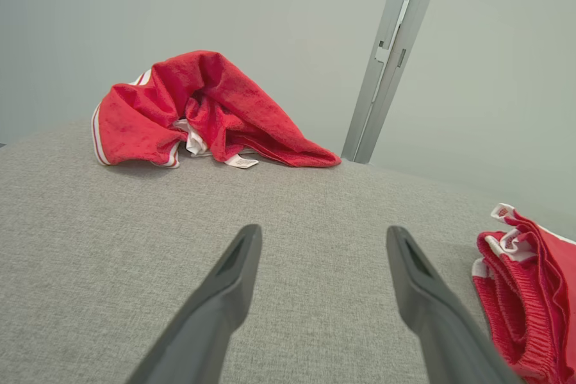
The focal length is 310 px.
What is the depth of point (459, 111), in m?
0.693
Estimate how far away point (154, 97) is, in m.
0.312
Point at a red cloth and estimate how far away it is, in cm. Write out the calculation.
Position in the image: (193, 88)
Endpoints: (216, 53), (216, 159)
Span in the image = 159 − 53 = 106 px
Real span ≈ 10.7 cm
Distance from the camera = focal length × real span ÷ span in the image = 310 × 10.7 ÷ 106 = 31.3 cm
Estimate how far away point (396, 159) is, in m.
0.764
